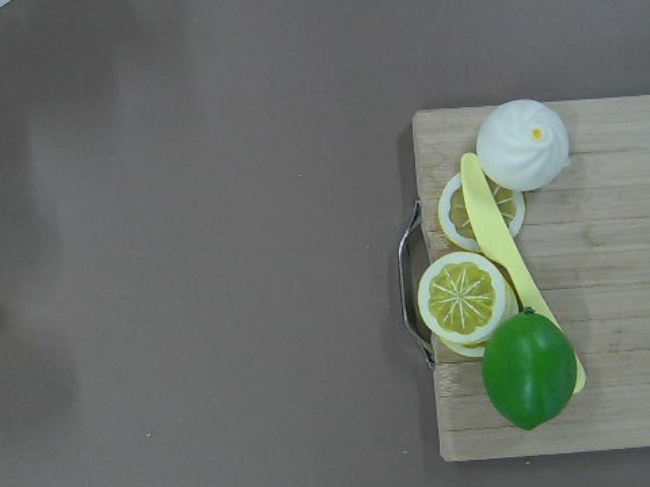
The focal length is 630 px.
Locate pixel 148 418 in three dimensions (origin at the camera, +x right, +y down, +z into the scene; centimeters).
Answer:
(-12.3, 12.3, 43.9)

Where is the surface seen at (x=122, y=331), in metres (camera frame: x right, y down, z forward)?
(-0.143, 0.063, 0.447)

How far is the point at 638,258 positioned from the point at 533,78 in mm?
150

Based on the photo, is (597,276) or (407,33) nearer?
(597,276)

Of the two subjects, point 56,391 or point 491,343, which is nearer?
point 491,343

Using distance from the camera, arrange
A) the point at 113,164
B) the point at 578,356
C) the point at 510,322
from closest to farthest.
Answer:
the point at 510,322, the point at 578,356, the point at 113,164

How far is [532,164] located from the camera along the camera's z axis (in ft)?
1.342

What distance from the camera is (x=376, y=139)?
1.516ft

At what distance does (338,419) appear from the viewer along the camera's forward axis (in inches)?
17.25

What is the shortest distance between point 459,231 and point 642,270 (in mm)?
131

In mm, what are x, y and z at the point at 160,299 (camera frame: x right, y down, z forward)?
(-117, 40, 449)

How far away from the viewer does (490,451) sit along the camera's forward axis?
0.420 metres

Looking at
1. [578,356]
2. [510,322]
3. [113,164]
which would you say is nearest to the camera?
[510,322]

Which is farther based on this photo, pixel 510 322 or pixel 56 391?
pixel 56 391

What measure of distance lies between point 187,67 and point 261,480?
0.302 metres

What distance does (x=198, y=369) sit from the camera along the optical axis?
1.454 feet

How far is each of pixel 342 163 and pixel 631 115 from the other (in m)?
0.209

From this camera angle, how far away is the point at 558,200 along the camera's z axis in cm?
44.2

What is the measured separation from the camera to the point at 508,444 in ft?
1.380

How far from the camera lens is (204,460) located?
17.15 inches

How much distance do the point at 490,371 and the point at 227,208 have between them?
0.214 meters

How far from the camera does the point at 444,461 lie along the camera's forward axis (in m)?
0.434
